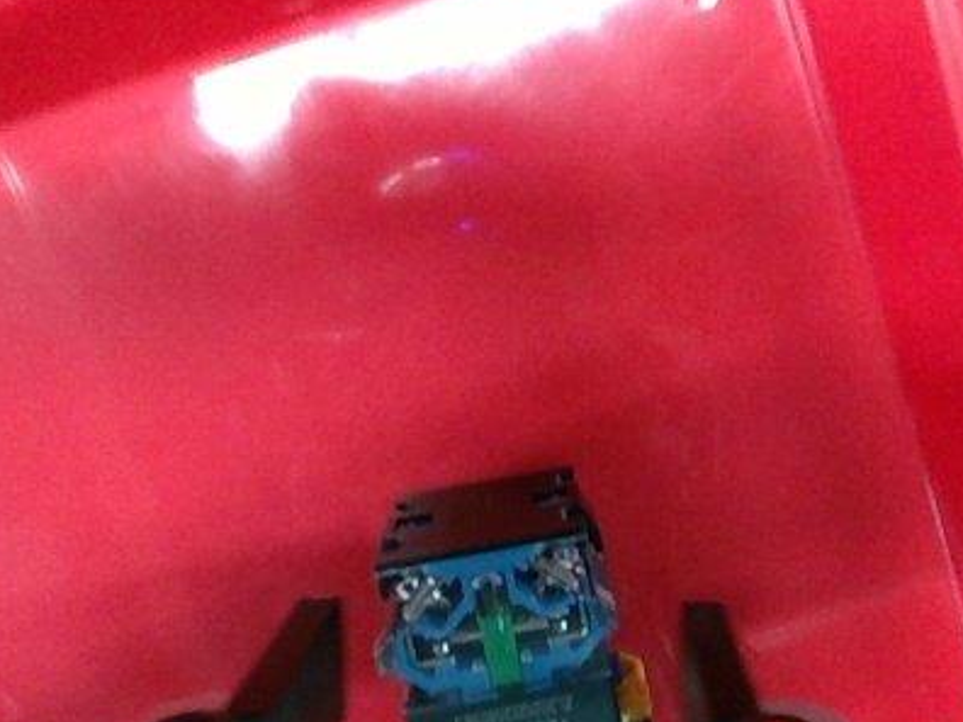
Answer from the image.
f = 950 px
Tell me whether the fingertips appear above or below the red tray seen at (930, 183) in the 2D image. below
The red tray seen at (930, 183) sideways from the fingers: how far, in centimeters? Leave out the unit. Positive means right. 6.7
